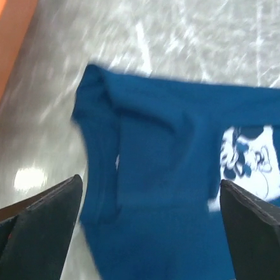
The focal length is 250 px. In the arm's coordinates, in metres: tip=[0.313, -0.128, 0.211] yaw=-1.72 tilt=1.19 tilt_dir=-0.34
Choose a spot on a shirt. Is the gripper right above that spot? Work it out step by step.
Shirt: pixel (161, 146)
Where the gripper would land: (92, 203)
Offset right in the image ≈ 0.092 m
Offset up in the image ≈ 0.087 m
Image right, in the arm's axes = (cos(yaw), sin(yaw)) = (cos(-1.72), sin(-1.72)) = (-0.149, -0.989)
Image up, in the arm's axes = (-sin(yaw), cos(yaw)) = (0.989, -0.149)
Move = offset right × image right + offset up × image up = 0.092 × (-0.149, -0.989) + 0.087 × (0.989, -0.149) = (0.072, -0.104) m
New position = tip + move = (0.313, -0.128) + (0.072, -0.104) = (0.385, -0.232) m
Distance to move = √(0.072² + (-0.104)²) = 0.126 m
Lined up (within 0.02 m)? 0.126 ≥ 0.02, so no
